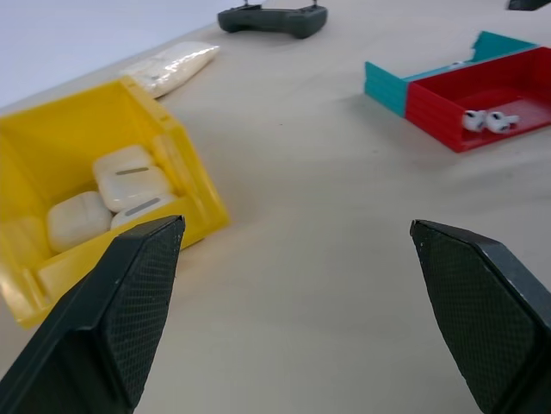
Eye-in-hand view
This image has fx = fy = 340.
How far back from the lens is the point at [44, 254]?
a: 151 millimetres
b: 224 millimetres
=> b
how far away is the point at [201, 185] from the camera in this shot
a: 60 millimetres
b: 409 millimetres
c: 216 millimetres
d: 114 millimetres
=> c
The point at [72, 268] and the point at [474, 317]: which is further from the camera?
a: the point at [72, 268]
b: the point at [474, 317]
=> a
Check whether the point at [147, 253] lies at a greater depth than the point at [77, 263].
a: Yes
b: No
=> b
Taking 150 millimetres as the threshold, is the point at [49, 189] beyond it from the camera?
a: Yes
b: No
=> a
